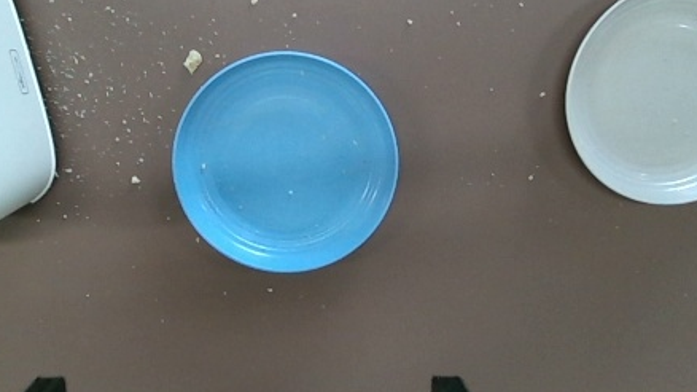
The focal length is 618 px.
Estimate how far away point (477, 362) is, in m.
0.601
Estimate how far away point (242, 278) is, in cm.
58.5
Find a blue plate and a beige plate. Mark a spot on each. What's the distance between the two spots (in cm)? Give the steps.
Blue plate: pixel (285, 160), depth: about 55.7 cm
Beige plate: pixel (679, 87), depth: about 53.5 cm
Difference across the image: about 35.1 cm
Depth difference = 55.7 - 53.5 = 2.2 cm
Distance = sqrt(difference across the image^2 + depth difference^2) = sqrt(35.1^2 + 2.2^2) = 35.2 cm
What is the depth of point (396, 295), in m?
0.588
